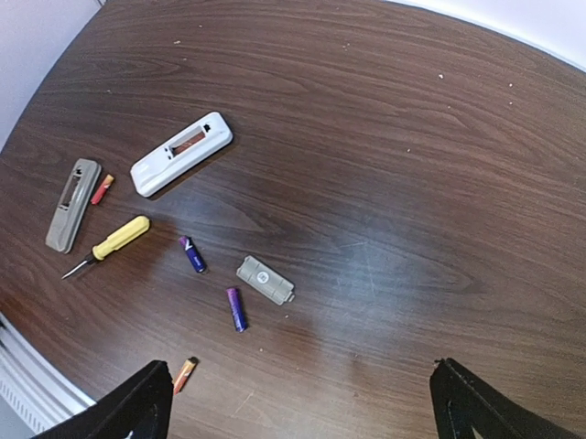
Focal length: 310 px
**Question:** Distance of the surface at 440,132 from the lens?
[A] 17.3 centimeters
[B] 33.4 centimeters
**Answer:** [B] 33.4 centimeters

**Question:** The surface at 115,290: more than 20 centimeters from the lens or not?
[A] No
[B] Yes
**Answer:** [B] Yes

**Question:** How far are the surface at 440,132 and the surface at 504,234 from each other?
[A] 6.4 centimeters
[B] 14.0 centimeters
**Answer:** [B] 14.0 centimeters

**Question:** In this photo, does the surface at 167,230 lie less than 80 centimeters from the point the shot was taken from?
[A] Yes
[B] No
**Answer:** [A] Yes

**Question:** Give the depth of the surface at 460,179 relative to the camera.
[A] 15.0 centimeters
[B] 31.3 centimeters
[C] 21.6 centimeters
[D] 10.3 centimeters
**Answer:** [B] 31.3 centimeters

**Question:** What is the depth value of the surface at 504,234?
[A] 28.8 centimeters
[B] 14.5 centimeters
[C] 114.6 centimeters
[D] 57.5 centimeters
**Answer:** [A] 28.8 centimeters

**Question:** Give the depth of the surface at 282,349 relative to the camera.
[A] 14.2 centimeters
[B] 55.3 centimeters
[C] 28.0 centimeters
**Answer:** [C] 28.0 centimeters

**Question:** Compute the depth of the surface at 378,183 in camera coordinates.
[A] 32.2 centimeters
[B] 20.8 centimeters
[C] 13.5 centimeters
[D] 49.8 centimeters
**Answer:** [A] 32.2 centimeters

